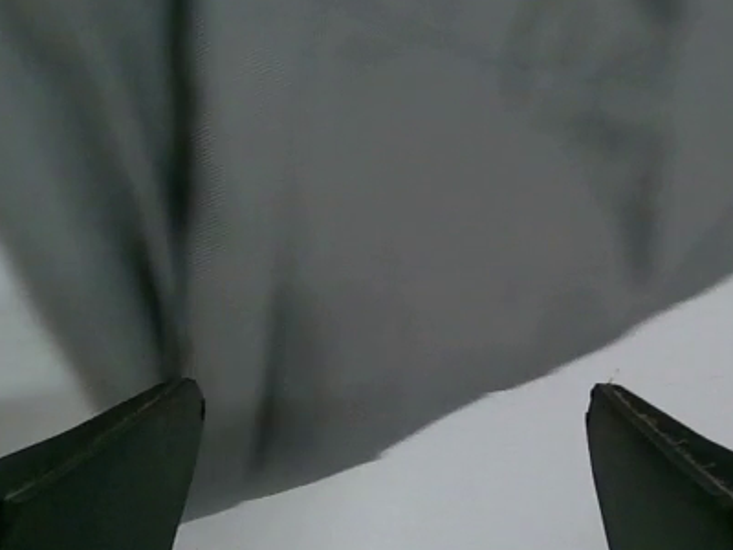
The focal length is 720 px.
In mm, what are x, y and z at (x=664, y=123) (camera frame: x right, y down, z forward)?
(124, -63, 295)

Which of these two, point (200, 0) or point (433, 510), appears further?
point (433, 510)

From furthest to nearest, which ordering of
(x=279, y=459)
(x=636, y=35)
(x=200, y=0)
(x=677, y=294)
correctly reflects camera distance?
1. (x=677, y=294)
2. (x=636, y=35)
3. (x=279, y=459)
4. (x=200, y=0)

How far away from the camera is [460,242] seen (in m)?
0.241

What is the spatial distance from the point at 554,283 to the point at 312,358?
0.331ft

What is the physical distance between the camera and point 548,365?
276mm

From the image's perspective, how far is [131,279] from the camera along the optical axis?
0.205m

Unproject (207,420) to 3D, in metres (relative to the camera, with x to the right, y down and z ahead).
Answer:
(-0.047, 0.043, 0.215)

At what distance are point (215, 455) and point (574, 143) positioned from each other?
0.166 meters

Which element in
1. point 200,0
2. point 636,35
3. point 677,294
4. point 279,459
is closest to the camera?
point 200,0

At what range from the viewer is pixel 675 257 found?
31.1cm

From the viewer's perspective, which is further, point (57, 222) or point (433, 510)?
point (433, 510)

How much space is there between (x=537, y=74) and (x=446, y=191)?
0.057 meters

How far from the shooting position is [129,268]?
204 mm

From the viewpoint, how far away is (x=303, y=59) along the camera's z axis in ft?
0.676

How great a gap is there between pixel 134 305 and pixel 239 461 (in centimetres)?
5.8

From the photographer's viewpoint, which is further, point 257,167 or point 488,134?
point 488,134

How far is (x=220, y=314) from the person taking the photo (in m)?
0.208

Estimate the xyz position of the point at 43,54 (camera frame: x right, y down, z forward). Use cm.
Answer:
(-8.3, -5.7, 19.4)

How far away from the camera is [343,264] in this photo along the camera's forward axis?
0.218m

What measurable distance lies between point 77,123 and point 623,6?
20.2 centimetres

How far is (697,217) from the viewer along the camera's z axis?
1.044 ft

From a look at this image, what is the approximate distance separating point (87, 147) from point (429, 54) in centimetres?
10.7
